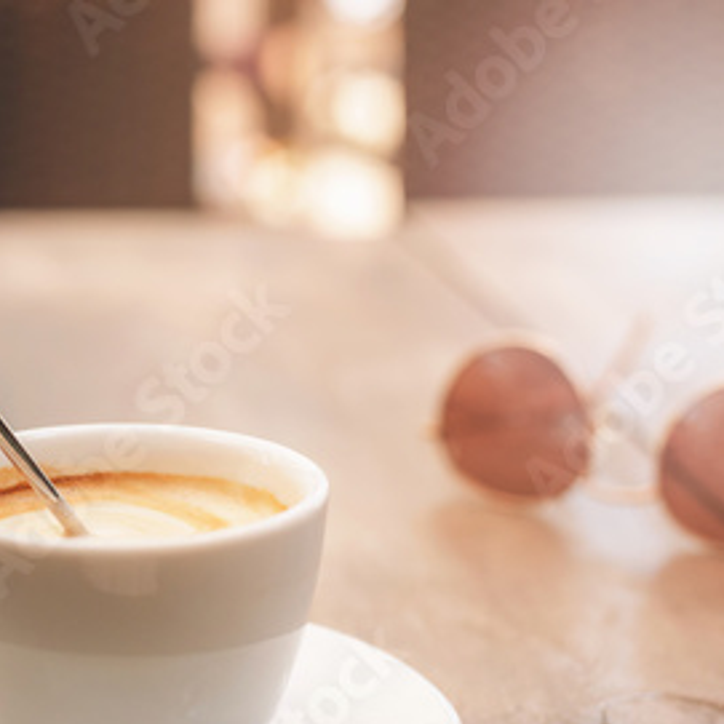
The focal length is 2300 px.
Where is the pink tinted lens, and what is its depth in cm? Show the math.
Pixel: (516, 423)
Edges: (460, 370), (573, 482)
Span in the image = √((573 - 460)² + (482 - 370)²) = 159 px
Physical span ≈ 4.9 cm
Distance = focal length × physical span / span in the image = 2300 × 4.9 / 159 = 70.9 cm
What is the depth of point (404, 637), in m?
0.607
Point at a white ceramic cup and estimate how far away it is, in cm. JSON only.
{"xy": [94, 618], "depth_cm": 47.1}
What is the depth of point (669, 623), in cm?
61.8
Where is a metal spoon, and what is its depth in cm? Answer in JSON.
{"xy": [4, 436], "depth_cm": 51.4}
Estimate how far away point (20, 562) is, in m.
0.472
